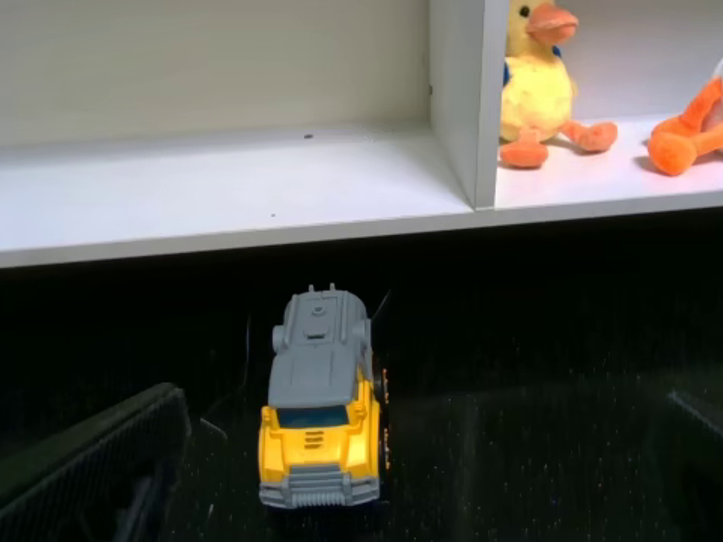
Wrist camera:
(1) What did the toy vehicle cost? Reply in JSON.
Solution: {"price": null, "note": "The price can't be told from the photo."}
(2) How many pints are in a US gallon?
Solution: 8 pints
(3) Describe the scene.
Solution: A toy vehicle sits on a dark, shiny surface in front of a white shelf with a vertical divider. Plush toys sit in the right compartment, and the left one looks empty. Dark gripper fingers show at the sides of the view.
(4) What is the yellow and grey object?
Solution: It is a toy truck.
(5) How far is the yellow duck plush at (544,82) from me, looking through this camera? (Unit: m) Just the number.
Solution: 0.347
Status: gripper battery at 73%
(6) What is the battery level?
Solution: 73%
